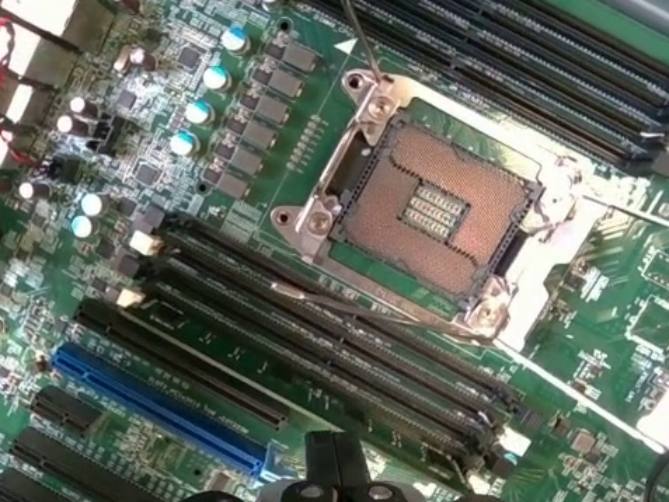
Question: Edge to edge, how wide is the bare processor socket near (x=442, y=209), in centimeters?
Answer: About 5.8 centimeters across.

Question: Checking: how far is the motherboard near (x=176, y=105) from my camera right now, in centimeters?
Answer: Approximately 20.8 centimeters.

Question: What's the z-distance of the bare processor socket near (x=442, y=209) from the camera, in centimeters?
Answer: Roughly 20.3 centimeters.

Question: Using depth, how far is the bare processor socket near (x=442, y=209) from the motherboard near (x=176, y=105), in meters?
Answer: I'd say 0.107 meters.

